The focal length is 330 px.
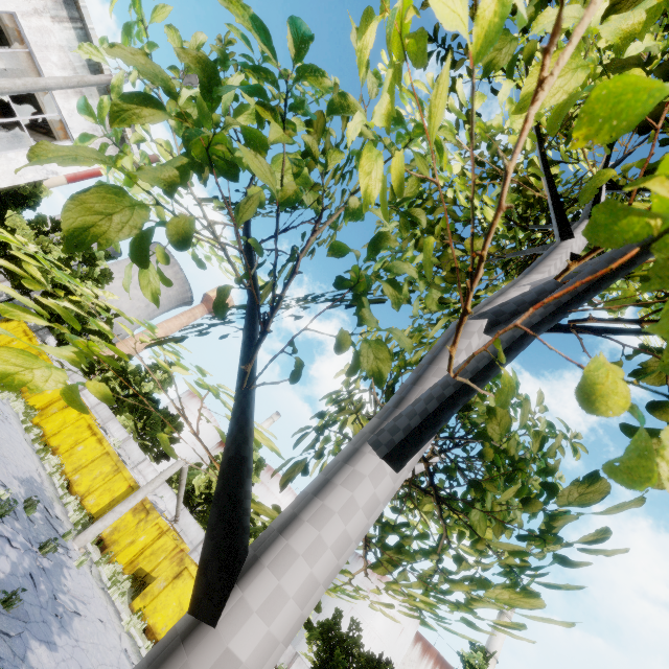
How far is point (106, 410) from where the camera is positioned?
30.5 meters

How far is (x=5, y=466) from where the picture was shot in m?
12.4

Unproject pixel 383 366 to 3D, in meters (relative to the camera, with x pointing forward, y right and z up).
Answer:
(1.69, 0.25, -0.16)

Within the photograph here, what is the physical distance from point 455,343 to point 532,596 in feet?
4.53

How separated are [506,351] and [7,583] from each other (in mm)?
11853

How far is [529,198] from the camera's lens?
16.2 ft

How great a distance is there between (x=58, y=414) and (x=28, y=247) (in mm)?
25921

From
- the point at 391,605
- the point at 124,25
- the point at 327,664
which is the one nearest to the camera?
the point at 124,25

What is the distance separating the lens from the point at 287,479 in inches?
101

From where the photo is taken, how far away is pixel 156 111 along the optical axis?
3.89 feet

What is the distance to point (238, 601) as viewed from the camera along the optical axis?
3.06 feet

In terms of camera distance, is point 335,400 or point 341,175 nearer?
point 341,175

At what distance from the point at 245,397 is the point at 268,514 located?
1.10 m

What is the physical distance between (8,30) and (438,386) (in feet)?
67.9

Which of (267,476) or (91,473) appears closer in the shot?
(91,473)

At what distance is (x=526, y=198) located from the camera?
4.97m

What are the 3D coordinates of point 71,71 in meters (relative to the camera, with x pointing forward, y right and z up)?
(12.30, -9.67, 9.67)

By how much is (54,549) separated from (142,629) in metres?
6.37

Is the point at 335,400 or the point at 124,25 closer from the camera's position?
the point at 124,25

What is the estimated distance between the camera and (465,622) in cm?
209

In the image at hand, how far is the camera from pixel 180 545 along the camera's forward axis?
18938 millimetres

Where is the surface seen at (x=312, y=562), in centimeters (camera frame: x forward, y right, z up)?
(102, -7, -70)

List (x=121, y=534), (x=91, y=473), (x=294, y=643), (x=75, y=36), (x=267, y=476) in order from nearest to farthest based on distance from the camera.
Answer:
1. (x=75, y=36)
2. (x=121, y=534)
3. (x=91, y=473)
4. (x=294, y=643)
5. (x=267, y=476)
